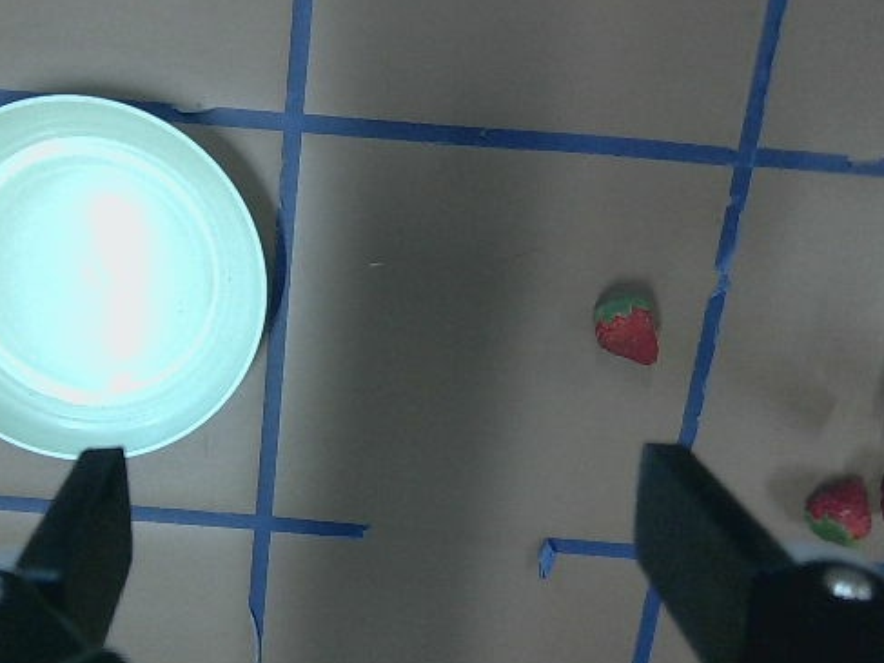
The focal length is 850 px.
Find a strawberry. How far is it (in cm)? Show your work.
Position in the image: (839, 504)
Endpoints: (838, 478), (838, 544)
Apparent size = 544 - 478 = 66 px
Physical size: about 3.6 cm
Distance from the camera = focal length * physical size / apparent size = 850 * 3.6 / 66 = 46.4 cm
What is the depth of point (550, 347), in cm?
47.2
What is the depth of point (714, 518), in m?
0.118
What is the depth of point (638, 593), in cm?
50.9
